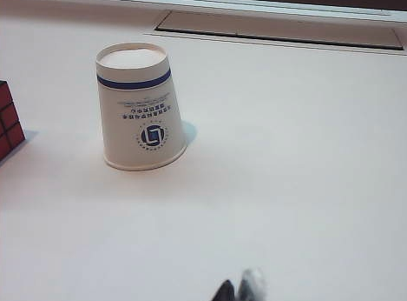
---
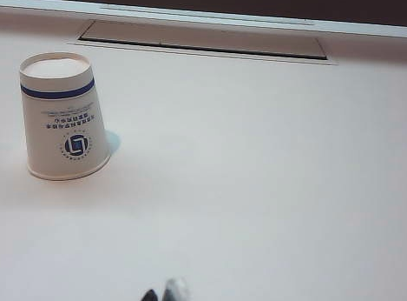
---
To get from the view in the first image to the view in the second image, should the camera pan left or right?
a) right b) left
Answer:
a)
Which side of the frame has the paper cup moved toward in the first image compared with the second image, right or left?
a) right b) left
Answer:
a)
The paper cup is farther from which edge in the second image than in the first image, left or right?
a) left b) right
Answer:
b)
